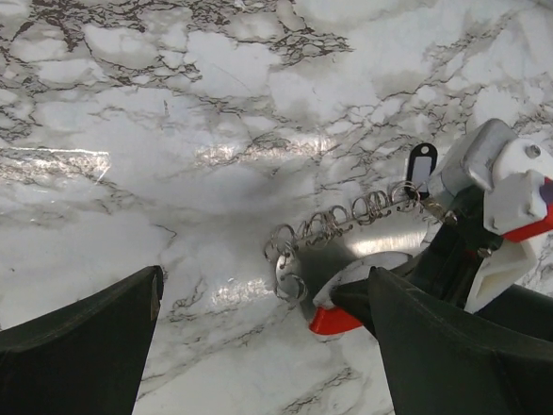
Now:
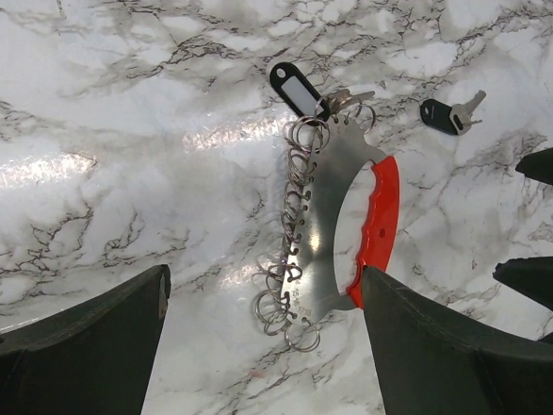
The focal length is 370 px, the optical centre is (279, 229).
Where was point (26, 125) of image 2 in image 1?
[126, 202]
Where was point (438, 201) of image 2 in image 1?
hidden
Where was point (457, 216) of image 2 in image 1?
hidden
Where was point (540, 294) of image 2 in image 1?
moved
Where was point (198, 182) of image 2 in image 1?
[254, 254]
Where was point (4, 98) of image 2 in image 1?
[112, 179]
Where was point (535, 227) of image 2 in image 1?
hidden
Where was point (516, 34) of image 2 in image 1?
[530, 136]
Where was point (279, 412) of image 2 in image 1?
out of view
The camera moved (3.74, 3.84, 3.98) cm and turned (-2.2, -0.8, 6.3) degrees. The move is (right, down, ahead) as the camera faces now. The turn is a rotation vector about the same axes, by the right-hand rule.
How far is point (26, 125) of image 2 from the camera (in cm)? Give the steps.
Match in image 1: (126, 202)
Lens distortion: small
Corrected for the turn = (126, 202) rotated by (2.2, 0.8, -6.3) degrees = (129, 205)
Shift in x = 129 - 26 = 103 px
Pixels from centre = 129 - 279 = -150 px
Depth = (focal length * move right - pixels from centre * move ahead) / shift = (370 * 3.74 - (-150) * 3.98) / 103 = (1383.8 - (-597)) / 103 = 1980.8 / 103 = 19.2 cm
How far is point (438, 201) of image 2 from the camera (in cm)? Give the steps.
Match in image 1: hidden, so can't triangulate
Estimated depth ≈ 31.1 cm
